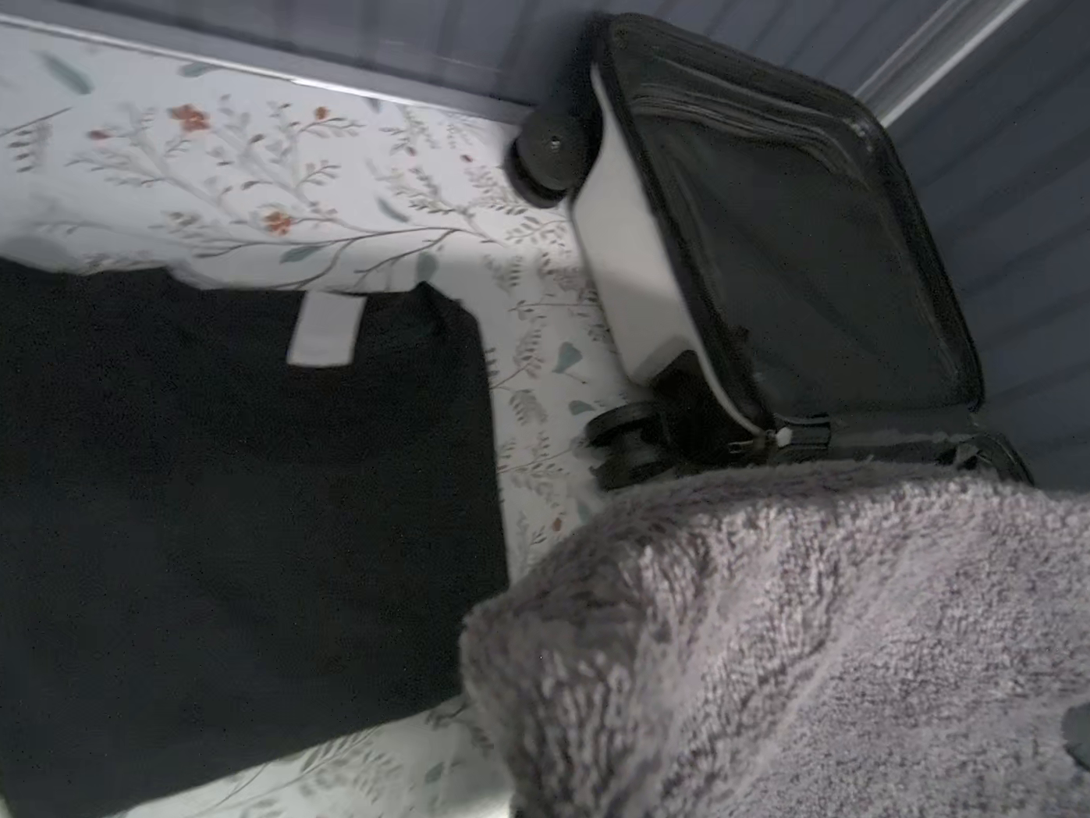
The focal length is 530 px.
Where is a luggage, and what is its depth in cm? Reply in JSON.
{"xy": [773, 284], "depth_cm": 41.9}
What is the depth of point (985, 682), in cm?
16.6
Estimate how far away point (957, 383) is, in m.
0.510
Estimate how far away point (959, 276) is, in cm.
57.2
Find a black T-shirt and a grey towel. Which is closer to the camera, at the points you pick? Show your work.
Black T-shirt: pixel (227, 521), depth ≈ 25.7 cm
Grey towel: pixel (793, 661), depth ≈ 12.6 cm
Compare the depths: 12.6 < 25.7
Closer to the camera: grey towel
